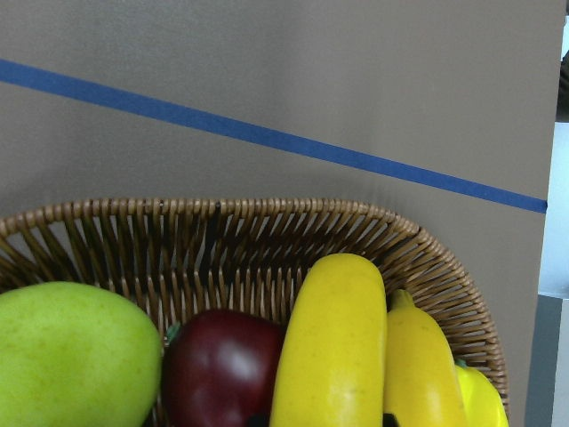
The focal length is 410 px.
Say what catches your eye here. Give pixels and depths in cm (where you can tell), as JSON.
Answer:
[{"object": "dark red apple", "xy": [218, 369]}, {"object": "top banana", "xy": [328, 347], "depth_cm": 14.2}, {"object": "basket", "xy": [221, 233], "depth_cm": 19.3}, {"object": "green fruit", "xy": [71, 356], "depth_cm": 13.8}]

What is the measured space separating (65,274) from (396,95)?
0.694 feet

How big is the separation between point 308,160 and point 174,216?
3.68 inches

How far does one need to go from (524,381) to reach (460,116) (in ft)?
0.641

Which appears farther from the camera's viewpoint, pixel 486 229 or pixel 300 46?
pixel 486 229

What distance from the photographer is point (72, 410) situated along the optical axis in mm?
133

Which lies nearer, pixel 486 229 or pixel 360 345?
pixel 360 345

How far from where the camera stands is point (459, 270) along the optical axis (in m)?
0.219

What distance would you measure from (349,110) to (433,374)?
0.155 meters

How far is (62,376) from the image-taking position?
0.135 meters

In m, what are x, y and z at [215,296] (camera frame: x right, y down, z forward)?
(-0.036, 0.044, 0.212)

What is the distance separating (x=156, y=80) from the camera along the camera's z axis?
0.209m

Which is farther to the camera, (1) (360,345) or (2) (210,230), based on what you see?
(2) (210,230)

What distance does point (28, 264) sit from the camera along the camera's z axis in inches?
6.58

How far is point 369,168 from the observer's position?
0.827 feet

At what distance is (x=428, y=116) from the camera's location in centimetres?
26.8

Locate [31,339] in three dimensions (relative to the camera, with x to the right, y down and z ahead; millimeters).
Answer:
(-85, 43, 137)

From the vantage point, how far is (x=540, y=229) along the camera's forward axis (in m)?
0.304
